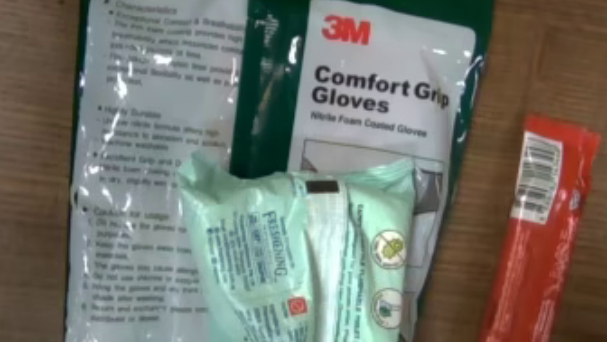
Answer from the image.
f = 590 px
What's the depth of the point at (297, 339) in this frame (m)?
0.172
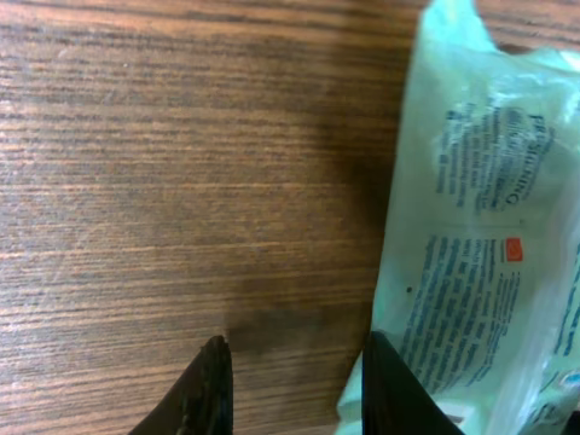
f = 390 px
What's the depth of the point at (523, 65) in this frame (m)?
0.091
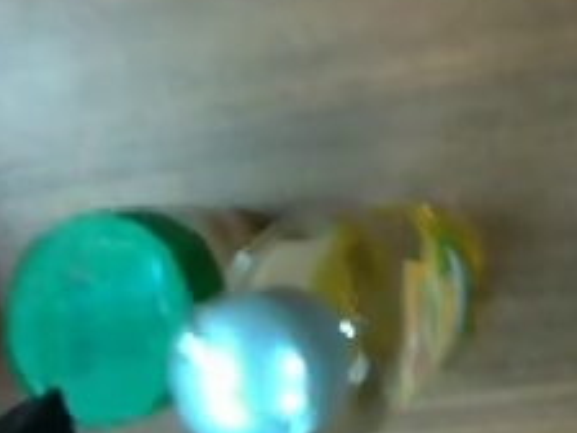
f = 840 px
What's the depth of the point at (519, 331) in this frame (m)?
0.305
